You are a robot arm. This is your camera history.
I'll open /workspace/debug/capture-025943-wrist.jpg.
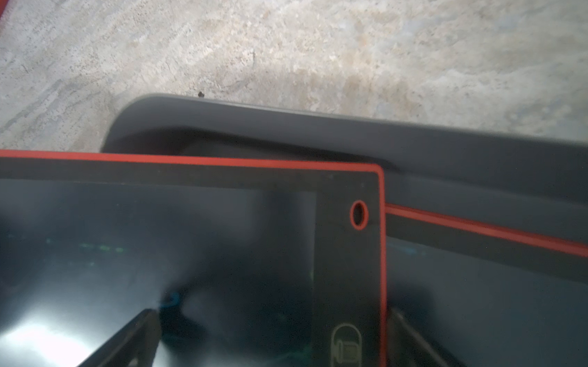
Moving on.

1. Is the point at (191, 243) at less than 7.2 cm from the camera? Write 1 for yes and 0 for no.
0
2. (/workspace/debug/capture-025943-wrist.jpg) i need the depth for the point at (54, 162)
Around 9.4 cm.
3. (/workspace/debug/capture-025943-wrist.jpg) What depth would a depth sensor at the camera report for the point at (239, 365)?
Around 9.2 cm.
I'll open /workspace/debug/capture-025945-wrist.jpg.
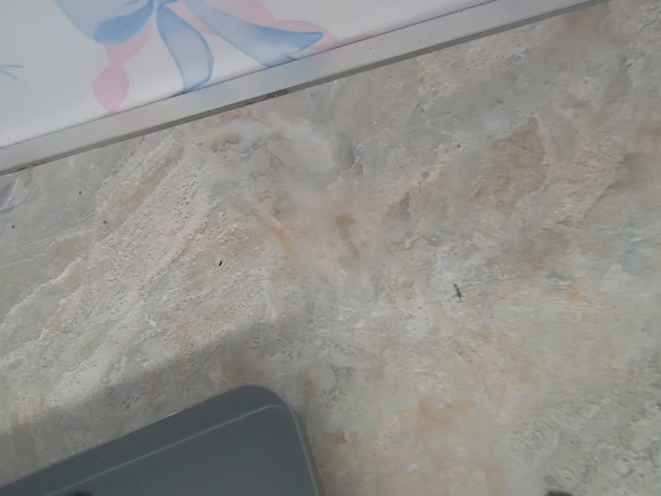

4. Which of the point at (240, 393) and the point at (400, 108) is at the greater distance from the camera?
The point at (400, 108).
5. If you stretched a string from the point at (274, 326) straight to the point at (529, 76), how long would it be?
Around 22.1 cm.
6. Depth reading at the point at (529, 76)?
Around 30.7 cm.
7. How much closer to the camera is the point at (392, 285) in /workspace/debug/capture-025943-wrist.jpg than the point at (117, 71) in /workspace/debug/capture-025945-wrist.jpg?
21.0 cm.
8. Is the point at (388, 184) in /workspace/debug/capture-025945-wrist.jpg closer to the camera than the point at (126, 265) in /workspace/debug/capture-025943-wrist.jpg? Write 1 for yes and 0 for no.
0
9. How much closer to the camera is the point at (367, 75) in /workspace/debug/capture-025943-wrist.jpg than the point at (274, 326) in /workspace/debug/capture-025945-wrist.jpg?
16.0 cm.
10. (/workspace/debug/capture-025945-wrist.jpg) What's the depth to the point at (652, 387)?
Around 23.7 cm.
